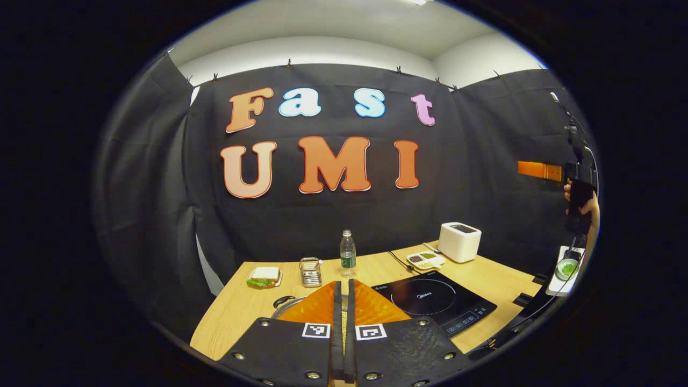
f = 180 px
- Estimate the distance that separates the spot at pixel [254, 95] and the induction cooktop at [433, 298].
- 1316 mm
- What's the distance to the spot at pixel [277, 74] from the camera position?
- 741 mm
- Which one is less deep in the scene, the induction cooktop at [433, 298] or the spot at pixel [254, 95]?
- the induction cooktop at [433, 298]
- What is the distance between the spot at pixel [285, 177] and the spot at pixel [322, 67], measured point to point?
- 844 mm
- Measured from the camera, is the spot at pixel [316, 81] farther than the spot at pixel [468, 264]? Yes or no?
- yes
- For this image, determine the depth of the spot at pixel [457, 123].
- 1010 mm
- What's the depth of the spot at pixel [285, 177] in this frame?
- 809 mm
